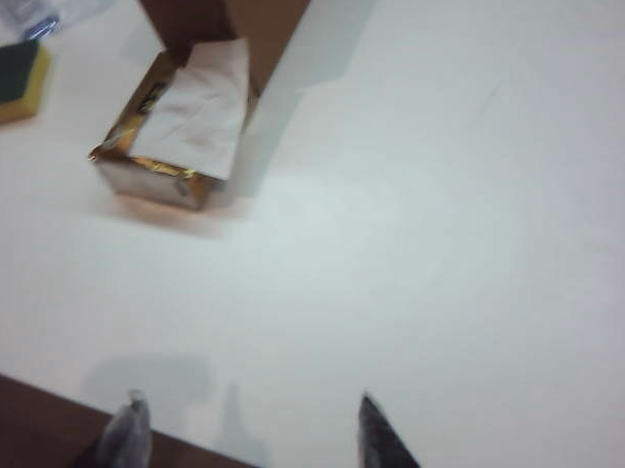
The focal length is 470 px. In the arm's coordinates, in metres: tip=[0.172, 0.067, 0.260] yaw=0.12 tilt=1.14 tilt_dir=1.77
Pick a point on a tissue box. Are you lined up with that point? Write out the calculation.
Tissue box: pixel (177, 132)
Spot straight below the gripper: below the picture
Offset right in the picture ≈ -0.138 m
Offset up in the picture ≈ 0.262 m
Picture right, in the arm's axes = (cos(yaw), sin(yaw)) = (cos(0.12), sin(0.12)) = (0.993, 0.120)
Picture up, in the arm's axes = (-sin(yaw), cos(yaw)) = (-0.120, 0.993)
Move = offset right · picture right + offset up · picture up = -0.138 · (0.993, 0.120) + 0.262 · (-0.120, 0.993) = (-0.168, 0.244) m
Goal = tip + move = (0.172, 0.067) + (-0.168, 0.244) = (0.004, 0.311) m
Distance to move = √((-0.168)² + 0.244²) = 0.296 m
Lined up (within 0.02 m)? 0.296 ≥ 0.02, so no
